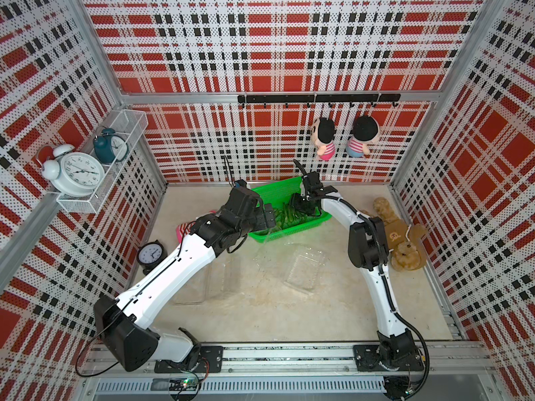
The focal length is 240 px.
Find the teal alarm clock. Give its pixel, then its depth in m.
(110, 147), 0.723 m
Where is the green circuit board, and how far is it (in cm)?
(183, 384), 70.4 cm
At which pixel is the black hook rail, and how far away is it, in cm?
(285, 99), 89.8 cm
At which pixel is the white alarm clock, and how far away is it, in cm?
(71, 173), 62.3 cm
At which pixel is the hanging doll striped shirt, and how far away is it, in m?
(365, 130), 0.940 m
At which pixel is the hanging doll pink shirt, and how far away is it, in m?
(323, 129), 0.966 m
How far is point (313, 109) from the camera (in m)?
0.99
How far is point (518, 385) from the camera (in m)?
0.67
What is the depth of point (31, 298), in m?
0.58
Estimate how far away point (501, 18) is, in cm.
70.4
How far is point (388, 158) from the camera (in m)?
1.18
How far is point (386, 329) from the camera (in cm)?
66.0
